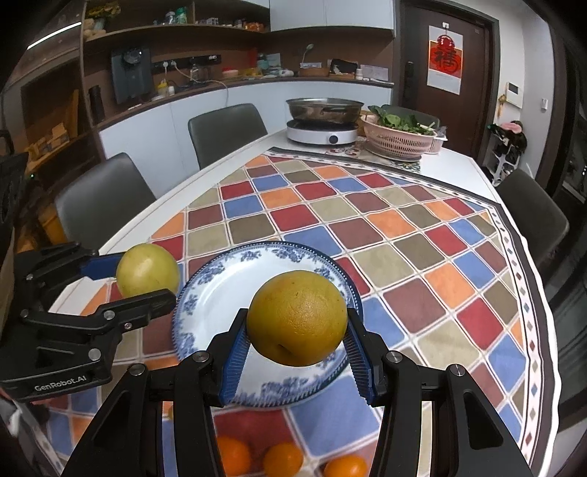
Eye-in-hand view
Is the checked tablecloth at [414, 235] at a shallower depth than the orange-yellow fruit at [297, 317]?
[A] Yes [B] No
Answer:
[B]
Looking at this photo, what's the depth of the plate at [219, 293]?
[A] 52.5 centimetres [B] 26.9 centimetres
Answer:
[B]
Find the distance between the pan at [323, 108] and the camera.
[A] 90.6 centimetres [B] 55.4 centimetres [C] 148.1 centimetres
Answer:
[B]
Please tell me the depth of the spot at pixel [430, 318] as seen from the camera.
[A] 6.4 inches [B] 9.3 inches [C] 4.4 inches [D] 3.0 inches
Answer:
[B]
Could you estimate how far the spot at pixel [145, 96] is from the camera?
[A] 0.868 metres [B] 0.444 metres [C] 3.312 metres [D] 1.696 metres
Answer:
[A]
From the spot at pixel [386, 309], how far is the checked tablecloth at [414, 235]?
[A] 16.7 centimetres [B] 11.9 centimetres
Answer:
[A]
